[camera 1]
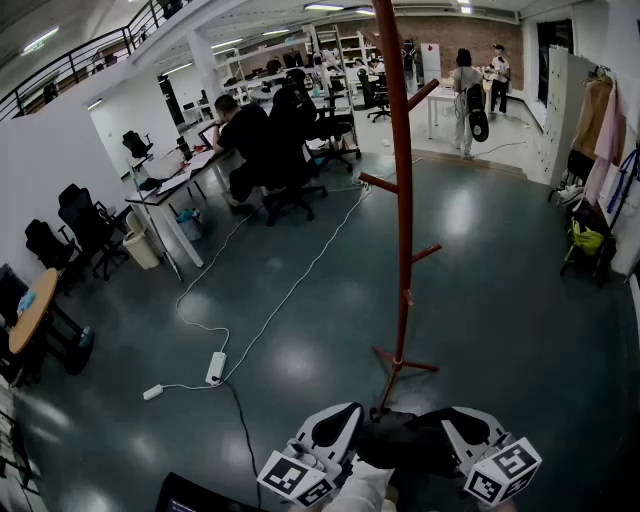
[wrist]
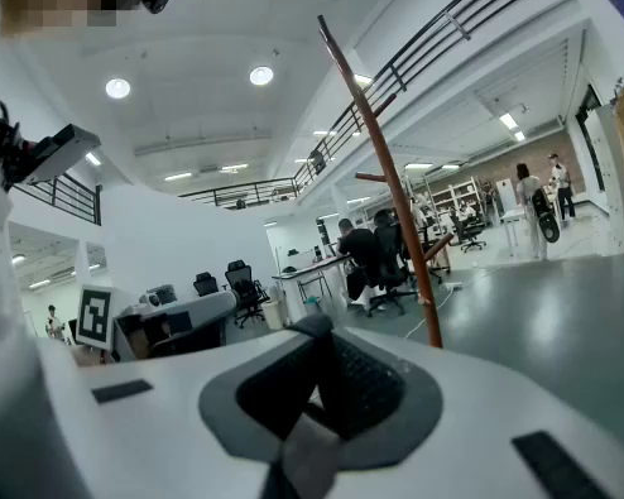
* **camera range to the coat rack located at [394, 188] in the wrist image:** 1.4 ft.
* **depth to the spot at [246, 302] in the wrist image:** 11.7 ft.
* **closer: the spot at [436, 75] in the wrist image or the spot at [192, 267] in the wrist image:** The spot at [436, 75] in the wrist image.
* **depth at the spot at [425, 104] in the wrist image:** 6.9 ft.
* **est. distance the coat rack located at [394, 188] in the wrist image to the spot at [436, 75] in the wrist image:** 9.7 ft.
